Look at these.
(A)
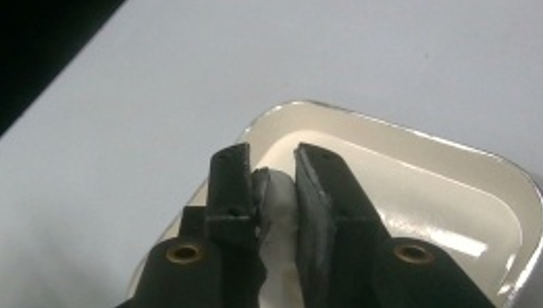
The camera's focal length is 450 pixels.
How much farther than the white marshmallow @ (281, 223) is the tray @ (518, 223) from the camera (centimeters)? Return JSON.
{"result_cm": 8.6}

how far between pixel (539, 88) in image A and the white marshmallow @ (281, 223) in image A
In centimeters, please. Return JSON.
{"result_cm": 17.6}

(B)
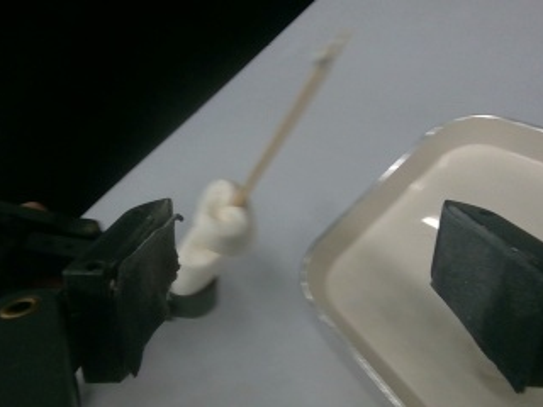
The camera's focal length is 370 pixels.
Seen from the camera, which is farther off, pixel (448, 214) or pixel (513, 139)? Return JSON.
{"result": "pixel (513, 139)"}

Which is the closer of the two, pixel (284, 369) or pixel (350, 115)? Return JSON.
{"result": "pixel (284, 369)"}

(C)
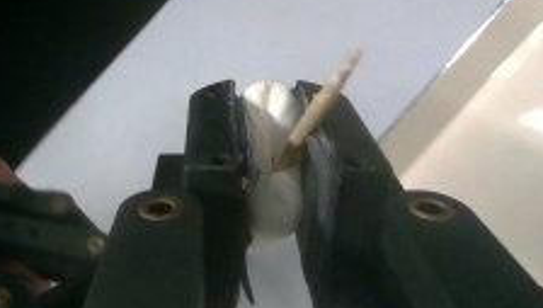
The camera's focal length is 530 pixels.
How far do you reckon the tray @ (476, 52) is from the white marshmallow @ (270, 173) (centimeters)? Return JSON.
{"result_cm": 16.1}

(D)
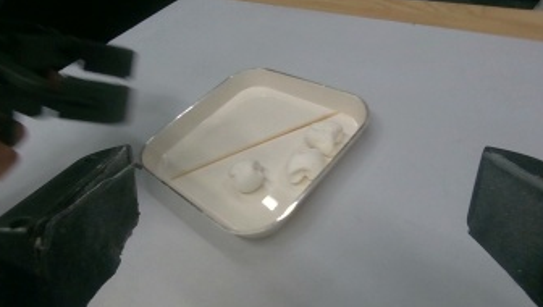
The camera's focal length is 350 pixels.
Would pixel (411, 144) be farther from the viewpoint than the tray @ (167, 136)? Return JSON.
{"result": false}

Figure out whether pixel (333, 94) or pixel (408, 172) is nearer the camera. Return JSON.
{"result": "pixel (408, 172)"}

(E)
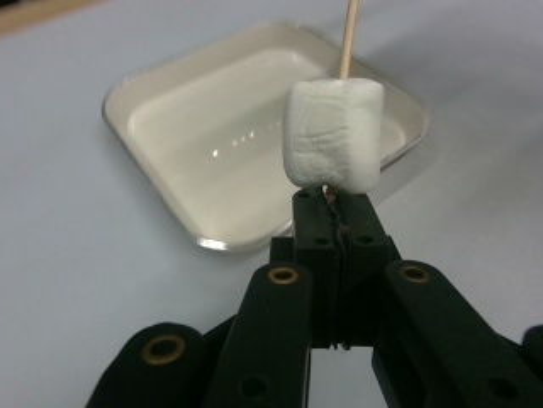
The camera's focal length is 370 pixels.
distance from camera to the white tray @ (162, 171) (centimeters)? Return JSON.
{"result_cm": 21.3}

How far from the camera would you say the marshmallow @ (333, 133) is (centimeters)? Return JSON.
{"result_cm": 9.0}

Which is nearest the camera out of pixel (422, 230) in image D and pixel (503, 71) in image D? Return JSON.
{"result": "pixel (422, 230) in image D"}

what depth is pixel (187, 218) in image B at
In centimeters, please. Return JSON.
{"result_cm": 33.7}

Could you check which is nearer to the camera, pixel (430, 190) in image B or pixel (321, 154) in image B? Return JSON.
{"result": "pixel (430, 190) in image B"}

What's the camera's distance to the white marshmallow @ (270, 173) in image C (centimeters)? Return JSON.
{"result_cm": 9.8}

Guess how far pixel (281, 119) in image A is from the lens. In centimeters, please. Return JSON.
{"result_cm": 26.0}

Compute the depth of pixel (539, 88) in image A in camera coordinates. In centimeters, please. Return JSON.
{"result_cm": 21.9}

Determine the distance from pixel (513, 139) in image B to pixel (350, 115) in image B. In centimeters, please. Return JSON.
{"result_cm": 12.7}

